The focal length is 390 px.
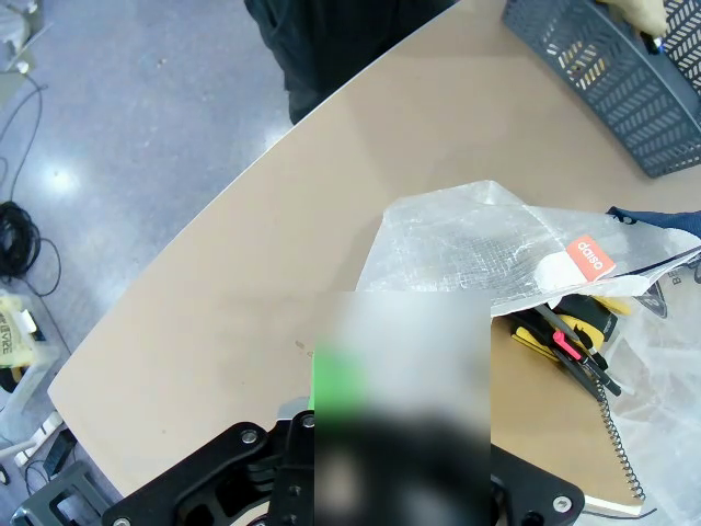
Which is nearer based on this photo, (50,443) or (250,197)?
(250,197)

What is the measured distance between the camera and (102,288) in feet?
4.435

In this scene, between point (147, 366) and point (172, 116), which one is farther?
point (172, 116)

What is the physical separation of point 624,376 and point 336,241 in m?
0.308

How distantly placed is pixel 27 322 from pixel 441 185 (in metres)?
1.775

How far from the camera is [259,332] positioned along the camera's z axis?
1.247 feet

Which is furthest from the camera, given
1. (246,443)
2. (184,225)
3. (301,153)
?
(184,225)

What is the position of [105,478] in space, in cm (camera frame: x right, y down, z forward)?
(-117.3, 91.0, 141.4)

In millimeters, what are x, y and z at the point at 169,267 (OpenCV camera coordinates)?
(-198, -15, 383)

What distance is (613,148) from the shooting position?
0.371 metres

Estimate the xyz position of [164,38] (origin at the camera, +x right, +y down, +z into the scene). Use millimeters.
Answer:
(-849, -1067, 1361)

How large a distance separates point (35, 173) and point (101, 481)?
4.863ft

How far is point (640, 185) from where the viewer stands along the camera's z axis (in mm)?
370

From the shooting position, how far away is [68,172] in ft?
4.483

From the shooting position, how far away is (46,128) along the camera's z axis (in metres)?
1.377

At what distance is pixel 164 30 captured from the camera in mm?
1363

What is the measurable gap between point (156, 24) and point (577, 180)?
1859 millimetres

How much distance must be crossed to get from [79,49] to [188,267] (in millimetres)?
1956

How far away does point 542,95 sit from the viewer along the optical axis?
0.373 m

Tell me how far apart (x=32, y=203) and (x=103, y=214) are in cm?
50.2

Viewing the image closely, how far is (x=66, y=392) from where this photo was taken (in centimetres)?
39.0

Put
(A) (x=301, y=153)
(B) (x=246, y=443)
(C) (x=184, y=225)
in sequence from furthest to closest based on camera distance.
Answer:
(C) (x=184, y=225) → (A) (x=301, y=153) → (B) (x=246, y=443)

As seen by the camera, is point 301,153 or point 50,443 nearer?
point 301,153
